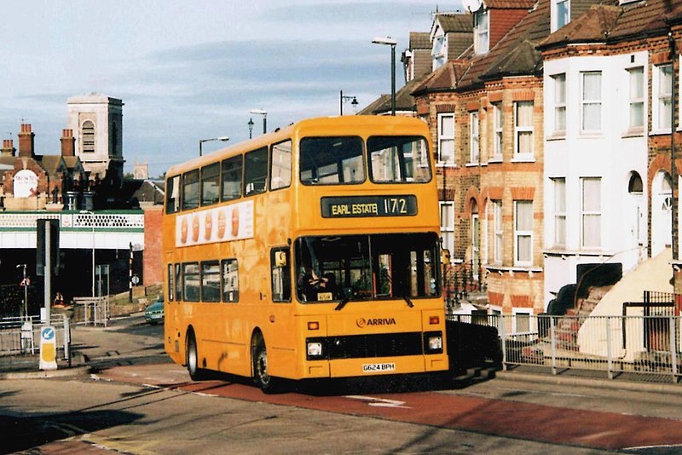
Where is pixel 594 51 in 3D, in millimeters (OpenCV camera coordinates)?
(7093, -4924, 37312)

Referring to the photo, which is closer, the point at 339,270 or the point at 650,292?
the point at 339,270

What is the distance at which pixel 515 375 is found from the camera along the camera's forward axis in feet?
92.1

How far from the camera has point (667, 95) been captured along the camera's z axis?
111 ft

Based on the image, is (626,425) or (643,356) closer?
(626,425)

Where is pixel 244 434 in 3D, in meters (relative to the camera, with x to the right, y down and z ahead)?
(-1.29, 2.78, 17.84)

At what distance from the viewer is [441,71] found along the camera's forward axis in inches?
1941

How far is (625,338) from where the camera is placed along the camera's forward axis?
26.1 m

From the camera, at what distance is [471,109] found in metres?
47.0

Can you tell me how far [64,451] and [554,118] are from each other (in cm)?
2486

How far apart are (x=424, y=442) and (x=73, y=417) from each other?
7277 mm

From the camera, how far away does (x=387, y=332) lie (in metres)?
22.5

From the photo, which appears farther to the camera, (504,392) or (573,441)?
(504,392)

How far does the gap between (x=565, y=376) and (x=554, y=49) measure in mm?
13898

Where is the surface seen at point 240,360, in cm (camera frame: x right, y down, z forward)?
(-195, 260, 2602)

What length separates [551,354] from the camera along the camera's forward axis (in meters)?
27.9

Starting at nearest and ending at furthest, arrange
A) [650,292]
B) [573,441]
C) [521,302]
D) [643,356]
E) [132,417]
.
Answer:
[573,441] < [132,417] < [643,356] < [650,292] < [521,302]

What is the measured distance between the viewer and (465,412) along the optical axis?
20062 mm

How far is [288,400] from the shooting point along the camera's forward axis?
23328mm

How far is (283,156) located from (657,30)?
1490 centimetres

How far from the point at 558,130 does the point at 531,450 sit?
965 inches

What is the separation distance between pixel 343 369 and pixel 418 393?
225 centimetres

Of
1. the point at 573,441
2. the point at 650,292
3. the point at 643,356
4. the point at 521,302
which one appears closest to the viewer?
the point at 573,441
